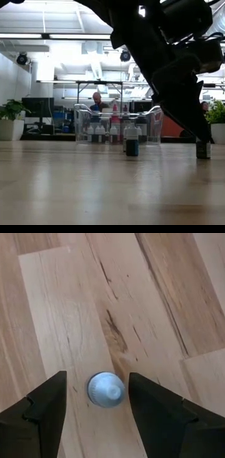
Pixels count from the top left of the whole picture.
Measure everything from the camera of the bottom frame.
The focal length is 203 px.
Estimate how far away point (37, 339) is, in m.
0.135
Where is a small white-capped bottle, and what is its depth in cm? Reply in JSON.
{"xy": [106, 390], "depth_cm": 9.9}
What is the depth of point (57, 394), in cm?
7.8
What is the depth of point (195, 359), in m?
0.138
